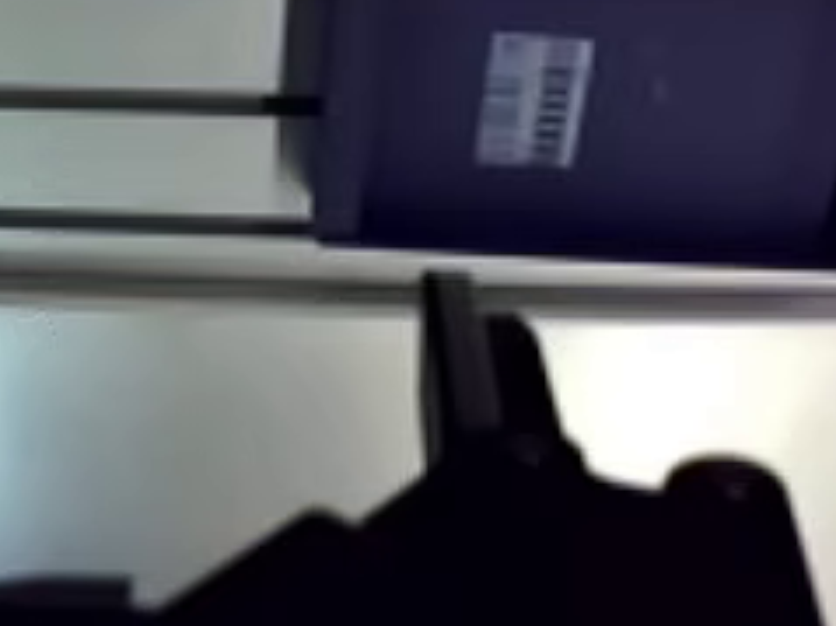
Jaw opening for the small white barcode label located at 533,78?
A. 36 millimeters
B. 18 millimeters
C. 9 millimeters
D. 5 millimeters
A
